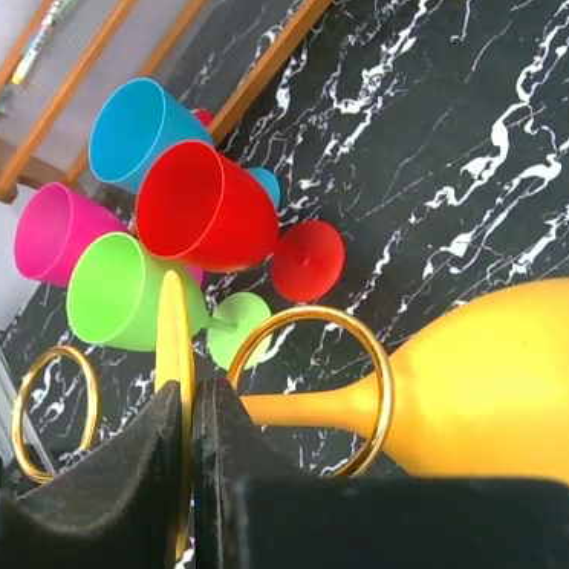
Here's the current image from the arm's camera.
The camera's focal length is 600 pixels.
[request] Trimming one side off the image so that the pink cup at x=49, y=236 stays in, which side goes, the left or right?
[reply] right
[request] Which way in the image should the green cup at x=113, y=286 be dragged so it ends up nearer the red cup at x=233, y=239, left or right?
[reply] right
[request] Is the red cup at x=233, y=239's center x pixel coordinate greater than the green cup at x=113, y=286's?
[reply] yes
